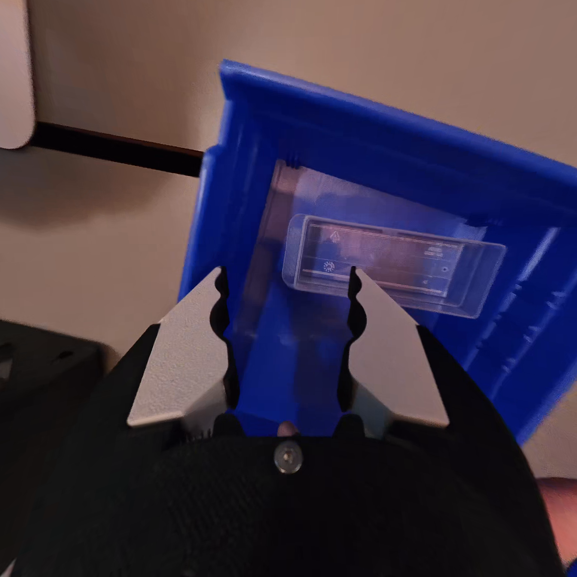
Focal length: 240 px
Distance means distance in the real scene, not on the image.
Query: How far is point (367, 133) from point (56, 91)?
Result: Approximately 25.7 centimeters.
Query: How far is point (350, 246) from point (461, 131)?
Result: Approximately 11.5 centimeters.
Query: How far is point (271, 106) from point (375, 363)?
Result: Approximately 12.3 centimeters.
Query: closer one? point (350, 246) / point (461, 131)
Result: Point (461, 131).
